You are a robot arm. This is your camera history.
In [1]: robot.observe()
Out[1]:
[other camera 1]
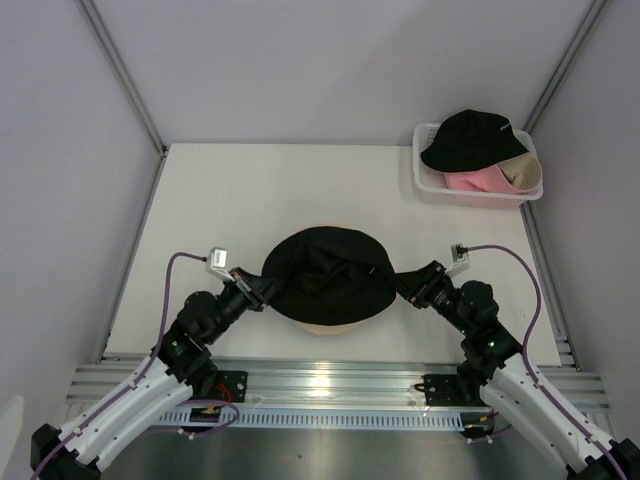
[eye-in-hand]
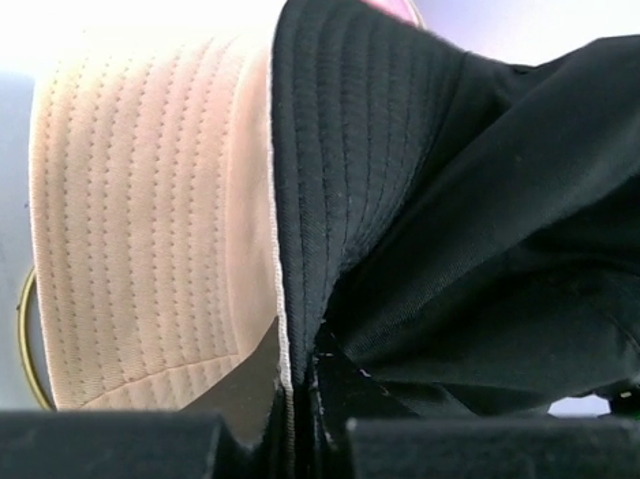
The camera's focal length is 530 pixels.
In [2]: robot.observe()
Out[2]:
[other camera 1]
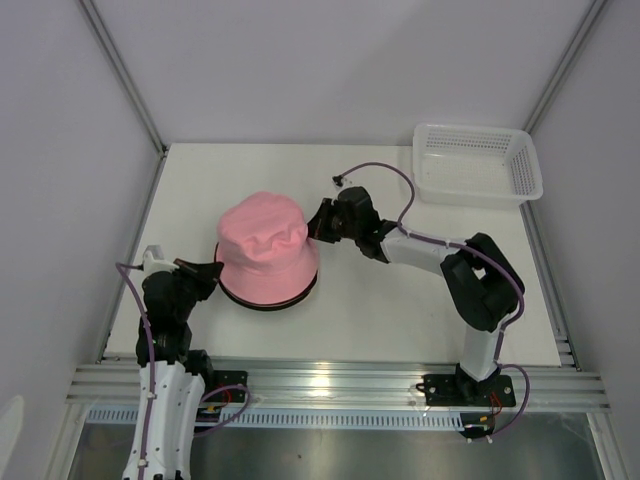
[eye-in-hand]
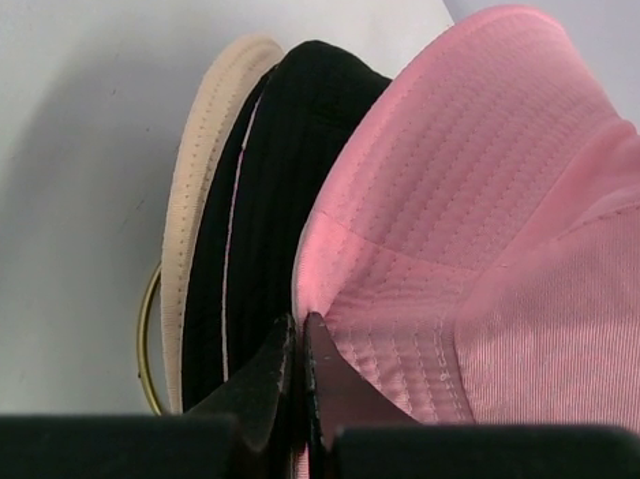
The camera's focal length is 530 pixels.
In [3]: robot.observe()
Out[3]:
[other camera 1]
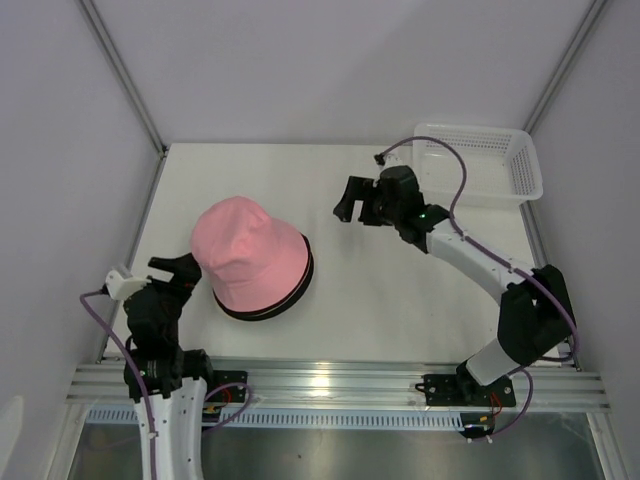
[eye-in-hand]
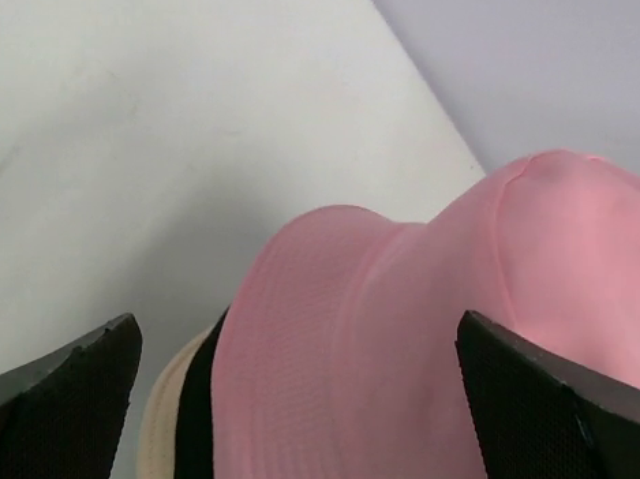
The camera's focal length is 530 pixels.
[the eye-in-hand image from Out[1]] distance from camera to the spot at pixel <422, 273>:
16.6 cm
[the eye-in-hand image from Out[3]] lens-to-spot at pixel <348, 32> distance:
58.4 cm
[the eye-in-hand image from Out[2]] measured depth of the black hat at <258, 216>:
17.3 cm
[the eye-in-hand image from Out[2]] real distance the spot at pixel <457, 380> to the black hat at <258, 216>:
8.0 cm
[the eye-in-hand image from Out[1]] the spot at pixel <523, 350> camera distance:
19.0 cm
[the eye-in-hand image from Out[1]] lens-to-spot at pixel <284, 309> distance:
10.4 cm
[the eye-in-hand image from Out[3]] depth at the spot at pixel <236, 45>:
45.0 cm
